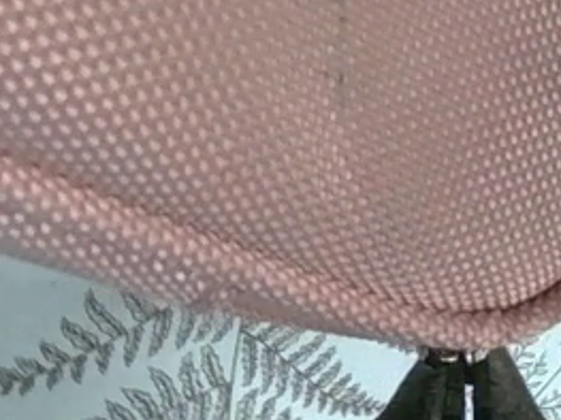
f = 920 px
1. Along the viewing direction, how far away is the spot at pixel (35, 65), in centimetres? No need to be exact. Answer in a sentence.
The spot at pixel (35, 65) sits 9 centimetres from the camera.
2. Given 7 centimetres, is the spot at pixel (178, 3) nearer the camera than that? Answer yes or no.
no
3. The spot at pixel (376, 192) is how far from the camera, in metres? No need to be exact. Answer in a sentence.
The camera sees the spot at pixel (376, 192) at a depth of 0.10 metres.
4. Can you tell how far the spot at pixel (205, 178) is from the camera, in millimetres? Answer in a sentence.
Measured from the camera, the spot at pixel (205, 178) is 99 millimetres away.
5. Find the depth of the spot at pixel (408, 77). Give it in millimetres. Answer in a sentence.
In camera coordinates, the spot at pixel (408, 77) has a depth of 103 millimetres.
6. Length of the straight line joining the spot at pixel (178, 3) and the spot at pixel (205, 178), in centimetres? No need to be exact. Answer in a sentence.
Between the spot at pixel (178, 3) and the spot at pixel (205, 178), the distance is 2 centimetres.
